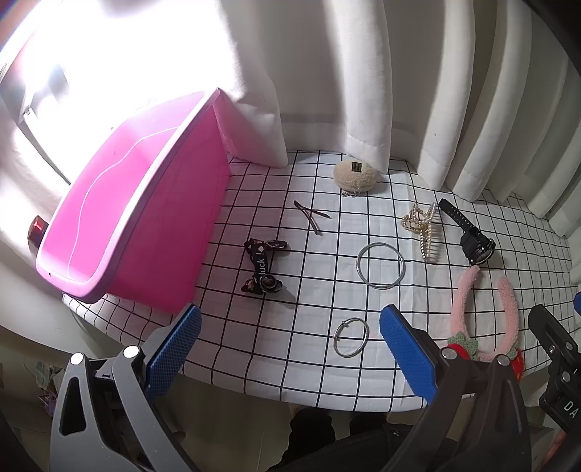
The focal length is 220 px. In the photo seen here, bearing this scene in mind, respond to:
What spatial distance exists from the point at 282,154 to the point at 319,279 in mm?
241

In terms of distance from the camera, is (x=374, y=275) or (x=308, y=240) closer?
(x=374, y=275)

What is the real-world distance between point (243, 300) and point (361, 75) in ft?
1.171

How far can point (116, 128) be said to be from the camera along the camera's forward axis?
29.7 cm

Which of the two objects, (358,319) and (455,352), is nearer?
(455,352)

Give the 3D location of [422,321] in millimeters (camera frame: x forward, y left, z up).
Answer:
(252, -178, -106)

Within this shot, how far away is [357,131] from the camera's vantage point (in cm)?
32.8

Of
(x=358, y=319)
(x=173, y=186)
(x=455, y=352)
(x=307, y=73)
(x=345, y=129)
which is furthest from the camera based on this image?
(x=345, y=129)

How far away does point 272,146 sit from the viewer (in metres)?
0.374

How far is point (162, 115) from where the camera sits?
0.320 metres

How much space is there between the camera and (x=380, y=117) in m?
0.278

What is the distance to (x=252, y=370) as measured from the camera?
0.818 ft

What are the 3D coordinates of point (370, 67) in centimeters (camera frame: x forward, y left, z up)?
(21.1, -10.4, 23.0)

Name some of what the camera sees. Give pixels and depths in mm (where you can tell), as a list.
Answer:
- black ribbon clip [262, 266]: 297 mm
- black watch [470, 233]: 262 mm
- pink strawberry headband [483, 320]
- large silver ring [380, 266]
- beige fluffy puff [355, 175]: 338 mm
- pink bin [120, 203]: 344 mm

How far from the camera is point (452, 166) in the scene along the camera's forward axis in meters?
0.318

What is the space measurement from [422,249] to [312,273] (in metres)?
0.172

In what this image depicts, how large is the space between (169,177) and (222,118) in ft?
0.634

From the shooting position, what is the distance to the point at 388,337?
9.6 cm
